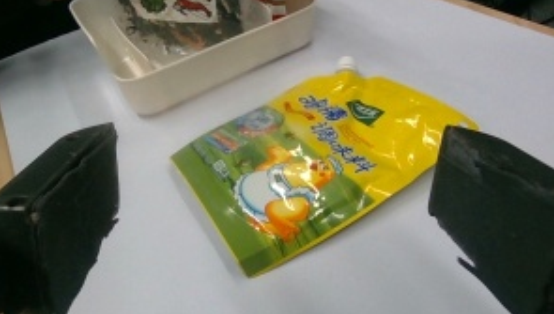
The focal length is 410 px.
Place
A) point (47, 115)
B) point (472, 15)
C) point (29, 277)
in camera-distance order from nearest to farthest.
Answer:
point (29, 277) → point (47, 115) → point (472, 15)

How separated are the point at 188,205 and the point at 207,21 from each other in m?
0.190

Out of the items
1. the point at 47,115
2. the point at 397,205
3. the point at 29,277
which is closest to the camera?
the point at 29,277

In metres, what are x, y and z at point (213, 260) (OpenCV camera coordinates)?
(-0.044, 0.070, 0.278)

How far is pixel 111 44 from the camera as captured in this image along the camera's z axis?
0.446 metres

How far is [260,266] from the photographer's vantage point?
266mm

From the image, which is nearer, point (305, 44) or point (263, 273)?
point (263, 273)

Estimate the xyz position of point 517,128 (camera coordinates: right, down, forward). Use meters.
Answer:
(0.185, -0.023, 0.335)

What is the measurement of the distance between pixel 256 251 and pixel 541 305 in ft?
0.666

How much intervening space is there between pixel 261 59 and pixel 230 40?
0.052 metres

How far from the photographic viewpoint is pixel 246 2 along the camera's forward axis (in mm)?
384

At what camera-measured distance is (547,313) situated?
72 millimetres

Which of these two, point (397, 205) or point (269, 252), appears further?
point (397, 205)

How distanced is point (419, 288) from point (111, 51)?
38.8cm

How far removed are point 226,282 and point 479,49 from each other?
0.329 m

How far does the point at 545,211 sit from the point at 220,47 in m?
0.342

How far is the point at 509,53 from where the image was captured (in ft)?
1.324

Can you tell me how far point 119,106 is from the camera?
0.413 meters

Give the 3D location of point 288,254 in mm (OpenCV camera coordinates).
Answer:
(6, 63, 270)

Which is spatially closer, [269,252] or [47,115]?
[269,252]

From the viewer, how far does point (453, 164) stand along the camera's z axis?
89mm

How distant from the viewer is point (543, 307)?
2.83 inches

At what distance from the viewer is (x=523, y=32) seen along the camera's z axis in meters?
0.424
